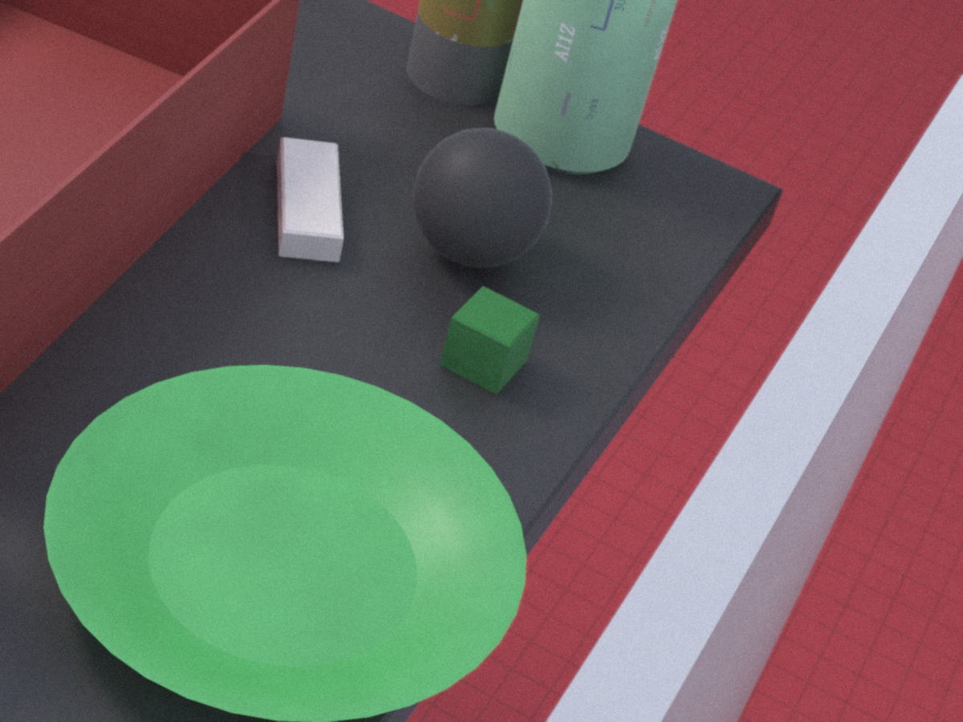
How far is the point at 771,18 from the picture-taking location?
2.905 meters

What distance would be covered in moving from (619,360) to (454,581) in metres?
0.193

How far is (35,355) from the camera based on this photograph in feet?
2.581

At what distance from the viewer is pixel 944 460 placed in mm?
2119

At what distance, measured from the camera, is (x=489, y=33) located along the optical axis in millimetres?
995

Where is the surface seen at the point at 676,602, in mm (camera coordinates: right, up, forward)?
(43, -54, 389)

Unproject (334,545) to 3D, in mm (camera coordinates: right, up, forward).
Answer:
(-62, -77, 735)

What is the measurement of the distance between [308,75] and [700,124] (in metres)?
1.651

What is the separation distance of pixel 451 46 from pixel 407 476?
330 mm

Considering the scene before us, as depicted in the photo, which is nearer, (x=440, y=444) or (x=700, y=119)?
(x=440, y=444)

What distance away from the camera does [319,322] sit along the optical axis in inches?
33.41

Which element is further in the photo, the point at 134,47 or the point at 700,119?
the point at 700,119

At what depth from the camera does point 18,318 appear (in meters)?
0.753

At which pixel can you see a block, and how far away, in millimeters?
[489,339], 818 millimeters

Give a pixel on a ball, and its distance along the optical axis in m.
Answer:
(482, 197), 0.858 m

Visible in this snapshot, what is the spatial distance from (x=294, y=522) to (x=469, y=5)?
1.211 ft

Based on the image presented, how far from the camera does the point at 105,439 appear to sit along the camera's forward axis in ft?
2.393

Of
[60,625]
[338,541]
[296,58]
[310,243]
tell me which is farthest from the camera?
[296,58]

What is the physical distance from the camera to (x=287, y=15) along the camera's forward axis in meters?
0.919
